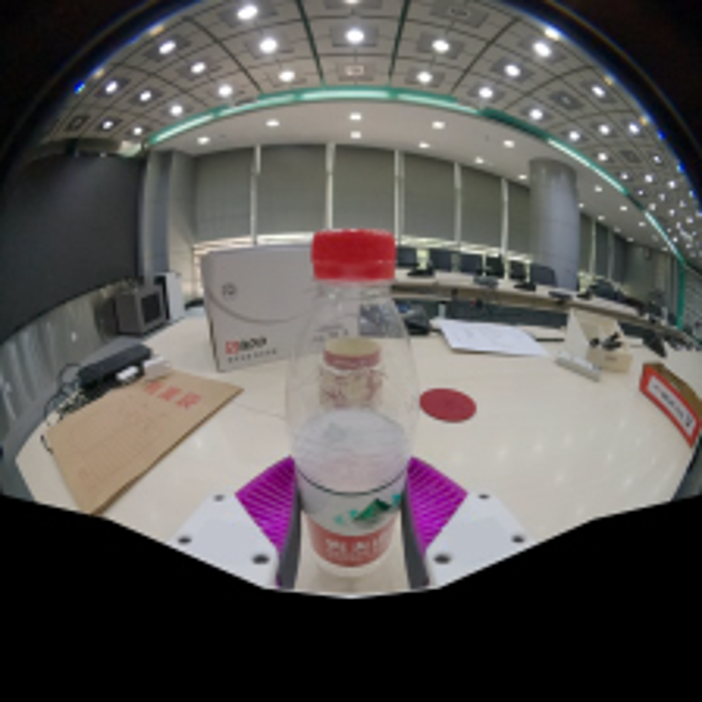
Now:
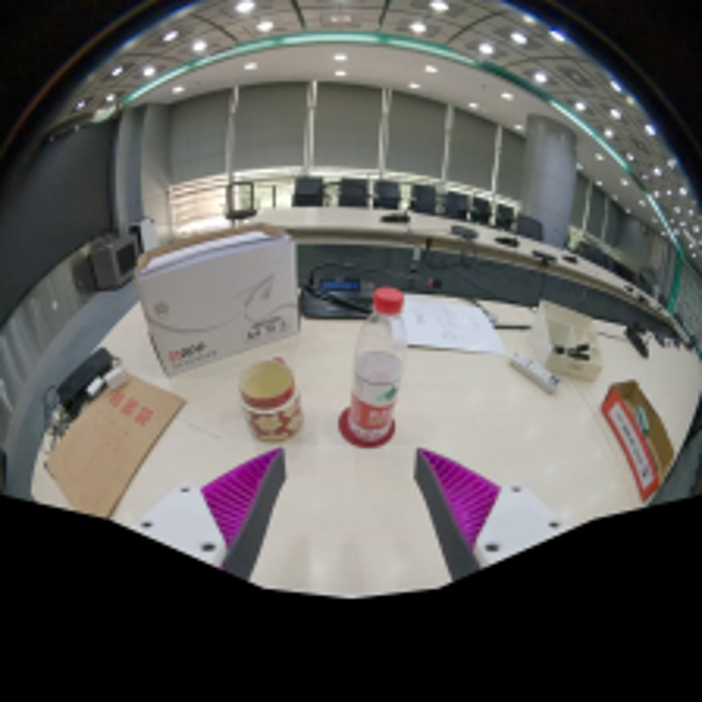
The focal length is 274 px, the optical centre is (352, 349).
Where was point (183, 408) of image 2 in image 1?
[239, 395]
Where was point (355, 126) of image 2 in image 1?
[372, 192]
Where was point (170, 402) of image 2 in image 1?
[223, 390]
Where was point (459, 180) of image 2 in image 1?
[471, 240]
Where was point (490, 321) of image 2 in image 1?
[530, 336]
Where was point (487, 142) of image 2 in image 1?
[494, 198]
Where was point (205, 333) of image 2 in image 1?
[269, 327]
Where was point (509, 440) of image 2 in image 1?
[575, 411]
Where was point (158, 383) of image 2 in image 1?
[207, 376]
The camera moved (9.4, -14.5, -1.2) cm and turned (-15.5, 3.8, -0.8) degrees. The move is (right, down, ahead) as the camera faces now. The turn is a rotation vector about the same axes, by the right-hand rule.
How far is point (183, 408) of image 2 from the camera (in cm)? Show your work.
Match in image 1: (239, 395)
Lens distortion: too large to triangulate
Estimated depth ≈ 41.1 cm
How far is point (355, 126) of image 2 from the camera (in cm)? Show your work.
Match in image 1: (372, 192)
Lens distortion: too large to triangulate
Estimated depth ≈ 361.9 cm
